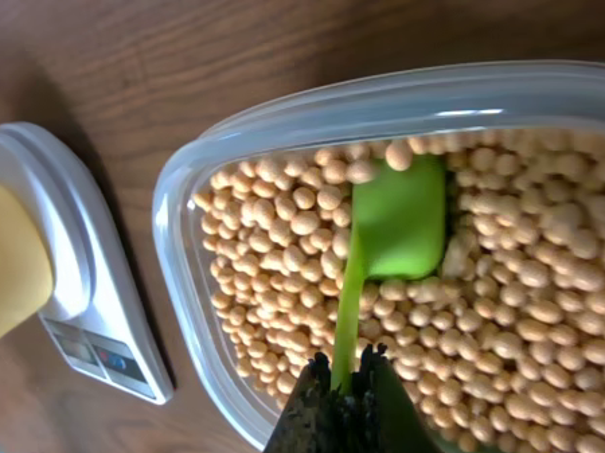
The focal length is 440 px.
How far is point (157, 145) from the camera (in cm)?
25.0
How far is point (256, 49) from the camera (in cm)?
19.0
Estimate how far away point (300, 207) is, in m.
0.14
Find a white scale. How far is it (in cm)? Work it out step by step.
Position in the image: (93, 317)
Opposite edges: (3, 126), (144, 398)
Size in pixels = sqrt((144 - 3)^2 + (398 - 126)^2) = 306 px
Real size: about 22.3 cm
Distance from the camera = focal length * real size / size in pixels = 440 * 22.3 / 306 = 32.1 cm
